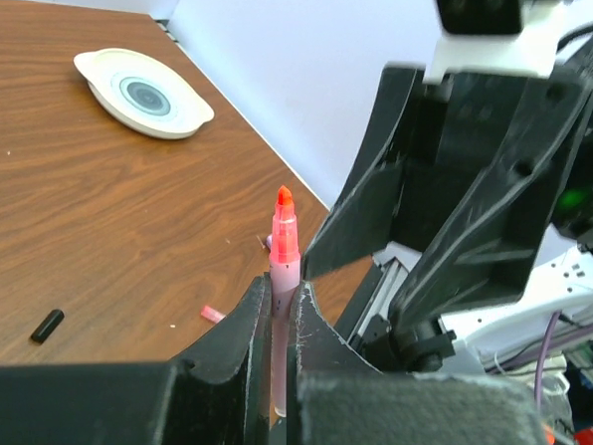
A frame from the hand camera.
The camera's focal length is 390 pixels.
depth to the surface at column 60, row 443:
1.2 inches.
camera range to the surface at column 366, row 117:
30.0 inches.
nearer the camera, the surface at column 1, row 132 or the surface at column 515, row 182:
The surface at column 515, row 182.
